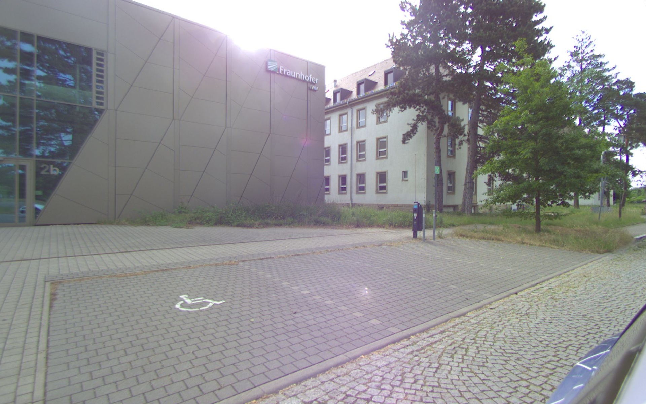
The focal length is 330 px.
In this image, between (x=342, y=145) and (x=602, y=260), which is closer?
(x=602, y=260)

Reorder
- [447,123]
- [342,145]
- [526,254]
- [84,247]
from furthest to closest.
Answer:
1. [342,145]
2. [447,123]
3. [526,254]
4. [84,247]

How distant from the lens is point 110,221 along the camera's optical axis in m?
14.5

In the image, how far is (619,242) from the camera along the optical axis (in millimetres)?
11274

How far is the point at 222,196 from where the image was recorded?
18.1 metres

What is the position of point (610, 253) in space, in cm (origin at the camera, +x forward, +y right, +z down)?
(1029, 899, 165)

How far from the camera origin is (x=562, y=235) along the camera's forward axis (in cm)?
1186

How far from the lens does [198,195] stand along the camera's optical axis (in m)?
17.3

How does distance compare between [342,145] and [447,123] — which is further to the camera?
[342,145]

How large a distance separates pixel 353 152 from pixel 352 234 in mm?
24921

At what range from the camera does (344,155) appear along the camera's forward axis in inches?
1736

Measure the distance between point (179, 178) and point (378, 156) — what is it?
2215 cm

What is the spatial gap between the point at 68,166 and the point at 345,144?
2840 cm

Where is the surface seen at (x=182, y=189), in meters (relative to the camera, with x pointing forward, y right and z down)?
(16.82, -6.87, -0.43)

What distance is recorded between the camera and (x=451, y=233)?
561 inches

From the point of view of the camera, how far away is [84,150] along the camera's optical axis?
14273 millimetres

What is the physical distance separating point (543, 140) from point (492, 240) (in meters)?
5.22

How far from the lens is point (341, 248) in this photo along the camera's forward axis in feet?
32.8

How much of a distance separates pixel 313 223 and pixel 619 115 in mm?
50774

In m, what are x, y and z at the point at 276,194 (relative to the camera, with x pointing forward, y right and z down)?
(20.17, -2.58, -0.20)

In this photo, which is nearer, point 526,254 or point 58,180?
point 526,254

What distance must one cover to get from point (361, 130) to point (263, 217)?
2280 centimetres

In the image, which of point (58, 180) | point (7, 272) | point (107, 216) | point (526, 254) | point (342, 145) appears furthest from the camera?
point (342, 145)
